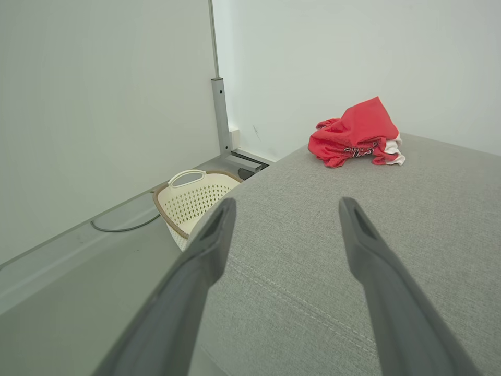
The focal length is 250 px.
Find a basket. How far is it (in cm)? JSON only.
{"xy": [195, 201], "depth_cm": 80.9}
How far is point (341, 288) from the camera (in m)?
0.24
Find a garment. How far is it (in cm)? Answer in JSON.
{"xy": [356, 133], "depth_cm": 39.7}
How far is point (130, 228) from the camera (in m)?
0.78
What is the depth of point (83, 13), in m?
0.54
